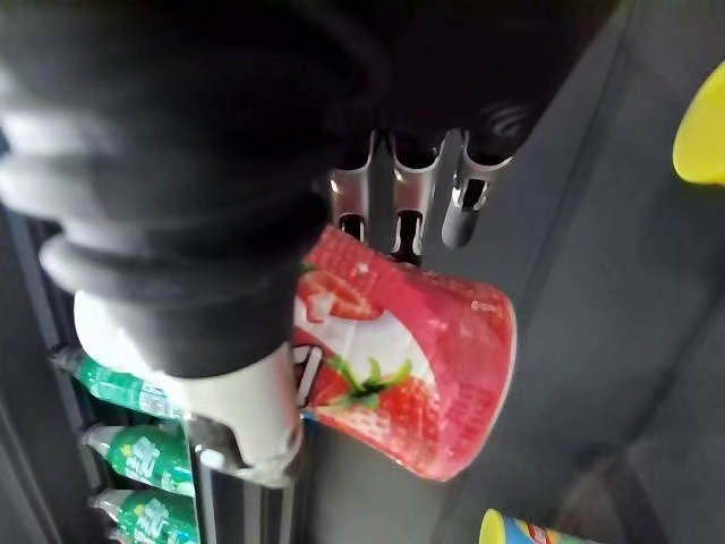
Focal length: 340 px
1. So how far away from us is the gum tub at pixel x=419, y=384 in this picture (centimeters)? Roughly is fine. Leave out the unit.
10
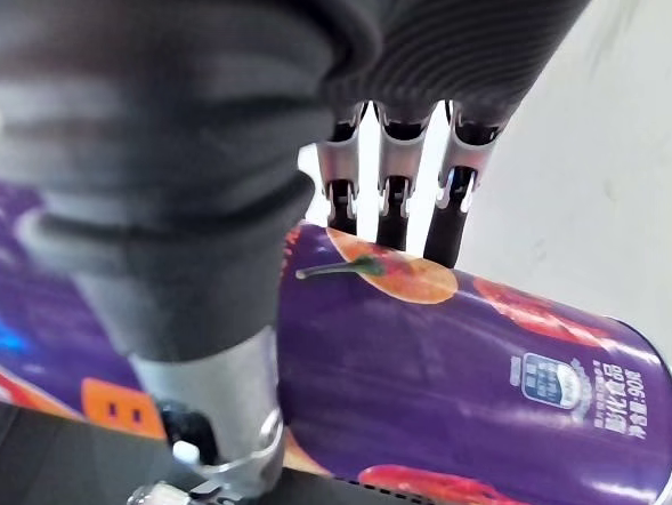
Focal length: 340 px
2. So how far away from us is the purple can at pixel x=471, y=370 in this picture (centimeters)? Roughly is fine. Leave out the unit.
9
